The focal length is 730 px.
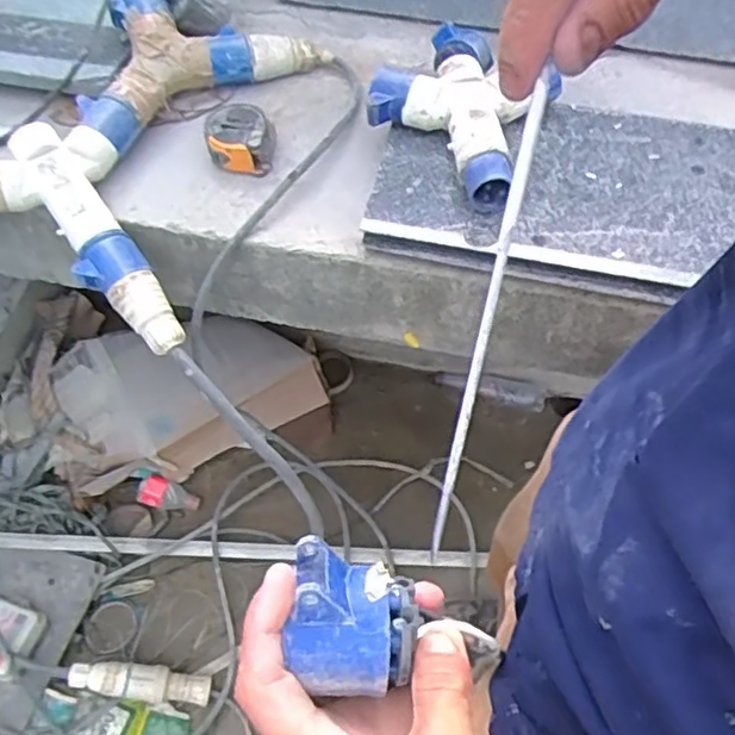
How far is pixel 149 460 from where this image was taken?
4.134ft

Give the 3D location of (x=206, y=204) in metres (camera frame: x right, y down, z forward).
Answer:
(-0.165, -0.167, 0.746)

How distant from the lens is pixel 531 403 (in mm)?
1379

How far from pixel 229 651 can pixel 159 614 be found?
13.6 centimetres

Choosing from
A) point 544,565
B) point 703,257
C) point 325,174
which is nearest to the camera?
point 544,565

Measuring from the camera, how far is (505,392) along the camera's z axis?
1.386 m

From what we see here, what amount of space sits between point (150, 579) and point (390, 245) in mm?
827

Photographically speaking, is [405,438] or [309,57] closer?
[309,57]

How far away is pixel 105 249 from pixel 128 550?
2.341 feet

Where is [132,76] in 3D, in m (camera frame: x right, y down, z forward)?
(-0.248, -0.307, 0.769)

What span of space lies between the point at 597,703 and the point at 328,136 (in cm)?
61.2

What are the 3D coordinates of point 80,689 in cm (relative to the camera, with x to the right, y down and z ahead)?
(-44.4, 49.7, 112.5)

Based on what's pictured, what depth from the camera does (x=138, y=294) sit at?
0.685 metres

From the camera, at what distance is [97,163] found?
28.92 inches

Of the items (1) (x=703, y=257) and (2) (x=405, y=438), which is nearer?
(1) (x=703, y=257)

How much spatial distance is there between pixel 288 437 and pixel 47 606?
0.485 metres

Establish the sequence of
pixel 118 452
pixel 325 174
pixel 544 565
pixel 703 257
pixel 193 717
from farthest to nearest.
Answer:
pixel 118 452, pixel 193 717, pixel 325 174, pixel 703 257, pixel 544 565

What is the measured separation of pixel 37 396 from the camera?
1312 mm

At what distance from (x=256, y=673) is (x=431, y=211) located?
0.510 meters

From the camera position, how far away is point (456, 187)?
0.702 metres

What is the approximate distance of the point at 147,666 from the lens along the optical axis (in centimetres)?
111.2

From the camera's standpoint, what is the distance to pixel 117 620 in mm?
1209

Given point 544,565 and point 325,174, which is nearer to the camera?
point 544,565
